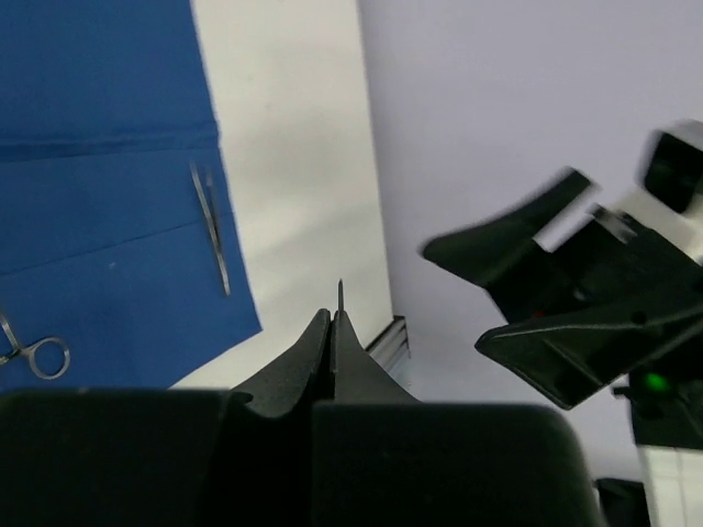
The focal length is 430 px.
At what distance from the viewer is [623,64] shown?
1.879 ft

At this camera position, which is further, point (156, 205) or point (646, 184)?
point (156, 205)

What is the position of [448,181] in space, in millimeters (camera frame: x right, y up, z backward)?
(166, 143, -725)

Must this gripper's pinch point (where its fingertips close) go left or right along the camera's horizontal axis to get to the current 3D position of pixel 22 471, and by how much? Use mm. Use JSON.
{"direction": "left", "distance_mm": 17}

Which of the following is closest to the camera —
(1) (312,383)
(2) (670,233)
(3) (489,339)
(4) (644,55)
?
(1) (312,383)

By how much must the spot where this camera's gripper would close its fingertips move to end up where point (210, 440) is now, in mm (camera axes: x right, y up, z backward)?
(-5, 4, 116)

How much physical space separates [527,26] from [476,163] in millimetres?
202

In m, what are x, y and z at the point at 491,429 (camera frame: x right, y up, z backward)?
(0.011, -0.012, -0.032)

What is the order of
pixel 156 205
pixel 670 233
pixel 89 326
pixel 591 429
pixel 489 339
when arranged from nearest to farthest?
pixel 489 339 < pixel 670 233 < pixel 89 326 < pixel 156 205 < pixel 591 429

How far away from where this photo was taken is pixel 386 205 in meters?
0.787

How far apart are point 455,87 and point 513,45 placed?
0.099 m

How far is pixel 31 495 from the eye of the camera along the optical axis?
0.029 metres

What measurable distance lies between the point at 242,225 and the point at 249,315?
0.096 metres

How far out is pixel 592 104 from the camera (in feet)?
1.973

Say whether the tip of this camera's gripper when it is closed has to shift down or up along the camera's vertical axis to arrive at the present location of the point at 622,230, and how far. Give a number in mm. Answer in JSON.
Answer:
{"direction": "up", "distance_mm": 40}

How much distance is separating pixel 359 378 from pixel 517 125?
664mm

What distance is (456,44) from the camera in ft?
2.161

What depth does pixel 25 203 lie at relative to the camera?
0.274m

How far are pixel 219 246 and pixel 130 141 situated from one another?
12.3cm

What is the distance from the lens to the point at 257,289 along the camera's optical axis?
47.3cm

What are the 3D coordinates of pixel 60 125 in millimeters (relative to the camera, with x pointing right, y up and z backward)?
(-198, 97, -292)

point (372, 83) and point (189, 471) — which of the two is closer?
point (189, 471)

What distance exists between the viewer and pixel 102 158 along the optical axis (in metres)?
0.318

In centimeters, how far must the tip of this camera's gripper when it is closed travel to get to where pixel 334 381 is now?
6.6

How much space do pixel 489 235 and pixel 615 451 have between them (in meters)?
0.670

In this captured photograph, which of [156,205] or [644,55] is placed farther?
[644,55]

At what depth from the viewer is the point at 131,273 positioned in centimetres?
33.8
